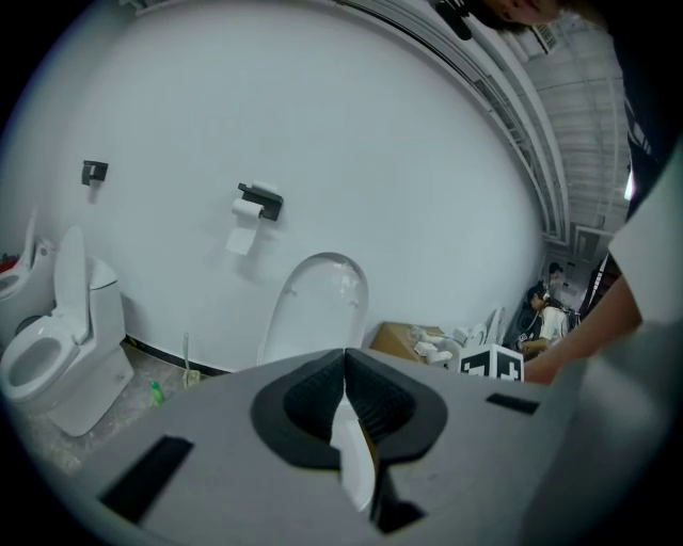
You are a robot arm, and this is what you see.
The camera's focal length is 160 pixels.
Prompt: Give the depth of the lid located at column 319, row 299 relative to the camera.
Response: 0.584 m.

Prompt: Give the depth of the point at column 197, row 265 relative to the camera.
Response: 0.598 m.

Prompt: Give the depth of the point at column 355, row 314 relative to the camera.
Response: 0.648 m.

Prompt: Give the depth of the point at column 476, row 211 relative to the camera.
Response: 0.918 m.

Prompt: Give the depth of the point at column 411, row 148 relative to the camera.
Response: 0.687 m.

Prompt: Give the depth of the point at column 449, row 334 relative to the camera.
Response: 1.174 m.

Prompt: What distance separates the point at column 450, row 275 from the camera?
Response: 0.997 m.

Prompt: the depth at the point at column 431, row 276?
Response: 0.947 m.

